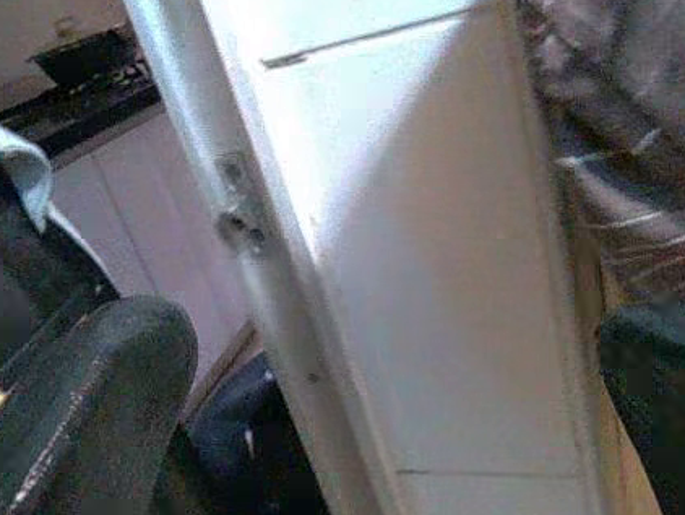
Question: Looking at this photo, what's the depth of the surface at (525,171)? Round it. Use a full sentence.
Answer: From the viewpoint of this photo, the surface at (525,171) is 32 centimeters away.

Question: From this vantage point, how far off is the surface at (580,270)? Round it. Use a full sentence.
Answer: The surface at (580,270) appears at a camera distance of 35 centimeters.

Question: How far away does the surface at (468,140) sit from the point where this was shot? Round it. Use a full sentence.
Answer: From the lens, the surface at (468,140) is about 32 centimeters away.

